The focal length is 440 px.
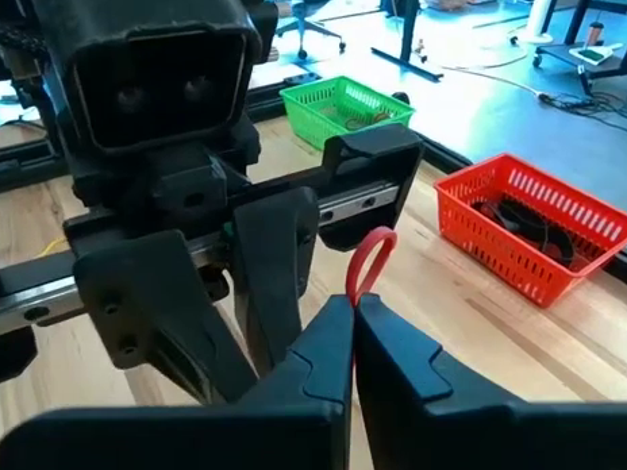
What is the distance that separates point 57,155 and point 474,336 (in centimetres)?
49.9

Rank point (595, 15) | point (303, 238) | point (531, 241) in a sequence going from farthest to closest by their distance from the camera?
point (595, 15) > point (531, 241) > point (303, 238)

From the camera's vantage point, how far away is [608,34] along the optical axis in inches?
126.59

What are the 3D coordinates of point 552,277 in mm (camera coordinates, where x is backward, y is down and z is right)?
(-343, 33, 188)

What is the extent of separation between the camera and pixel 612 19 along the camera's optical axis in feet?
11.00

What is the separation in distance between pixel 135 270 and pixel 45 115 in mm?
486

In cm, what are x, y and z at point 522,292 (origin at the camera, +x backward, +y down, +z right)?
(-38.2, 5.0, 18.3)

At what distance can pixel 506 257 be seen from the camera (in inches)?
14.85

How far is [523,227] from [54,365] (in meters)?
0.42

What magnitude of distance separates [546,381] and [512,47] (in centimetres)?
387.1

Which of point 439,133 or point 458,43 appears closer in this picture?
point 439,133

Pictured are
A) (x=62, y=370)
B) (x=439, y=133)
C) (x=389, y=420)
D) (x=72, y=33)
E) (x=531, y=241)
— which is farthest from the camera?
(x=439, y=133)

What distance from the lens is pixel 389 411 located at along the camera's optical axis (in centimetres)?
7.1

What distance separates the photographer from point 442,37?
12.248 feet

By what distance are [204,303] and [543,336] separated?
1.051 ft

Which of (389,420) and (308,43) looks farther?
(308,43)

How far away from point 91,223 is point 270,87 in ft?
2.02

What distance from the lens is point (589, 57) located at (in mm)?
2967

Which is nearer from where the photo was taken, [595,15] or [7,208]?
[7,208]

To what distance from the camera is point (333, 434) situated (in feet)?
0.11

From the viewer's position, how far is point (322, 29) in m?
3.51

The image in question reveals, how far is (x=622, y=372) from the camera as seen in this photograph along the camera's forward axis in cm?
32.5

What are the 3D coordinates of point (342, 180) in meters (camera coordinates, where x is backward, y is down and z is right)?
(-0.167, -0.021, 0.011)
